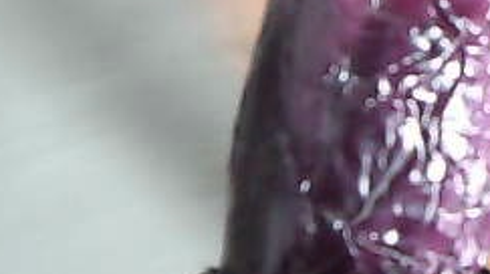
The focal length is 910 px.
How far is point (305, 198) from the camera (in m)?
0.112
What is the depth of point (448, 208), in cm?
11.5
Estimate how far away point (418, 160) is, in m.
0.113
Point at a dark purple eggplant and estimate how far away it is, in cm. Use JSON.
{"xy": [388, 101], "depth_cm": 11.1}
